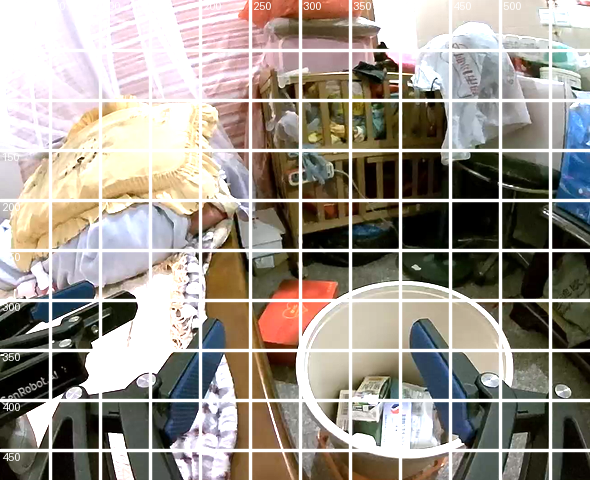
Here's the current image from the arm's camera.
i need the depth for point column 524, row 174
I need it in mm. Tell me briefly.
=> The depth is 696 mm.
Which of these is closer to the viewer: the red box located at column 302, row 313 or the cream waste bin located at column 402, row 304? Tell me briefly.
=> Pretty sure it's the cream waste bin.
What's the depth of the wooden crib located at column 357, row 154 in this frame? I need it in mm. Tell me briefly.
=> 1053 mm, roughly.
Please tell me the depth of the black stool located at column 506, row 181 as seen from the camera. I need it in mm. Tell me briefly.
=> Depth: 748 mm.
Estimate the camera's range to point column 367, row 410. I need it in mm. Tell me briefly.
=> Approximately 361 mm.
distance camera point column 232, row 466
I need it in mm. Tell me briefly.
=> I'd estimate 194 mm.
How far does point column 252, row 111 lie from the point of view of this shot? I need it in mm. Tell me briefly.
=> That's 1465 mm.
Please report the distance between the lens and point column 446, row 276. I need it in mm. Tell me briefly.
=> Looks like 1024 mm.
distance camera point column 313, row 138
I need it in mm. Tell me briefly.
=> Depth: 1011 mm.
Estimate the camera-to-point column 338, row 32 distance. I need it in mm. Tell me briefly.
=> 1020 mm, roughly.
